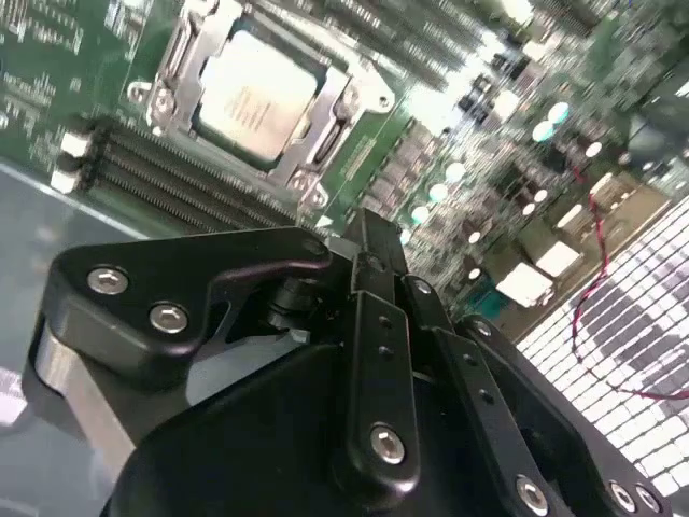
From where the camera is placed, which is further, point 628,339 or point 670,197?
point 628,339

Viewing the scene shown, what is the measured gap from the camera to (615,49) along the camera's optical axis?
0.589 feet

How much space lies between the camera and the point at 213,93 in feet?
0.601

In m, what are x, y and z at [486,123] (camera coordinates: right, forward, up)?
(0.065, 0.193, 0.060)

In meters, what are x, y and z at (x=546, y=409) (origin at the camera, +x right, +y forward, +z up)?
(0.047, 0.099, -0.036)

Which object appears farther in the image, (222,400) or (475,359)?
(475,359)

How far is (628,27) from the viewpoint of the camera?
175mm

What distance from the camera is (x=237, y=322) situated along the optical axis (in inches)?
4.16

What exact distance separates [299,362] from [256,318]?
0.031 m

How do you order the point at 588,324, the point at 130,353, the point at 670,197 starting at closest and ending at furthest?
the point at 130,353, the point at 670,197, the point at 588,324

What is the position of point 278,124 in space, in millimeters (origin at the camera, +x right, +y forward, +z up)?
(-29, 190, 58)

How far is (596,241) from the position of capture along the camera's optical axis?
19.7 centimetres

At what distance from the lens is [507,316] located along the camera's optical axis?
0.747 ft

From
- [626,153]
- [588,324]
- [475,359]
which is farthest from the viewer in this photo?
[588,324]

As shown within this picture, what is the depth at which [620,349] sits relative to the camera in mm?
272

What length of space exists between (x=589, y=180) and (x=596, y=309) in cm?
9.6

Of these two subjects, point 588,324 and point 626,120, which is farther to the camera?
point 588,324

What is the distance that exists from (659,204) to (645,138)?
0.100 ft

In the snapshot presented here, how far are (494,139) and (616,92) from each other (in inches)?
2.18

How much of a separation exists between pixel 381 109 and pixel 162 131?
0.101 meters

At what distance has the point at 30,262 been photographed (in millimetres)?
206

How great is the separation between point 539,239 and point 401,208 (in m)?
0.069

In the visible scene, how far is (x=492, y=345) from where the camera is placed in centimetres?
11.4
